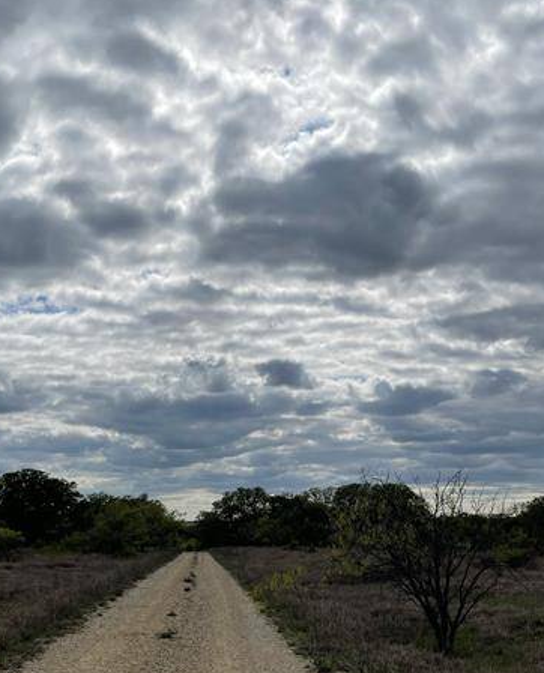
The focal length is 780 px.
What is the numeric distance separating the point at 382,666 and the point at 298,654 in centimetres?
333

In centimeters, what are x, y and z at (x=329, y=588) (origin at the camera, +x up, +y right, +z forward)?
(-1083, 246, 3262)

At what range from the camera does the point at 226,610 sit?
26196mm

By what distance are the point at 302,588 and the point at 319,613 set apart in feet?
34.3

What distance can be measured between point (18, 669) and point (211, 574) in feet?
116

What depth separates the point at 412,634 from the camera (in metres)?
19.9

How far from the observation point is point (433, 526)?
64.2 feet

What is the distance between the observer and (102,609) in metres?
25.3

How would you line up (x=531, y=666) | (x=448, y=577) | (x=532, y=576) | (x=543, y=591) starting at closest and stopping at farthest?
(x=531, y=666)
(x=448, y=577)
(x=543, y=591)
(x=532, y=576)

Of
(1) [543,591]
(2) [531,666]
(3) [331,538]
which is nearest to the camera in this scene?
(2) [531,666]

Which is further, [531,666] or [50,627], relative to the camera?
[50,627]

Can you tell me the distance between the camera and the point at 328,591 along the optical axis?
102ft

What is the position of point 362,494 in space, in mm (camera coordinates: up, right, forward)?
(-4838, 2713, 23290)

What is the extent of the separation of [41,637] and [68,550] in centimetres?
6208

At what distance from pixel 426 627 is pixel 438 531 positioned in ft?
11.4

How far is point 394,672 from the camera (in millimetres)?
13516

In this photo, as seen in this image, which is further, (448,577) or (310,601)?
(310,601)

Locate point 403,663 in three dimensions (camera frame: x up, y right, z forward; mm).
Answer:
(-6281, 2507, 14596)

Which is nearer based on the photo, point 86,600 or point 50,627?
point 50,627

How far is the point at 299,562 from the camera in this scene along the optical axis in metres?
56.7

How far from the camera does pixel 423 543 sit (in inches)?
778

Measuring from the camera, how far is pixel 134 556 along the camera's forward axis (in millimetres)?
72223

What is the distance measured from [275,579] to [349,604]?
485 inches
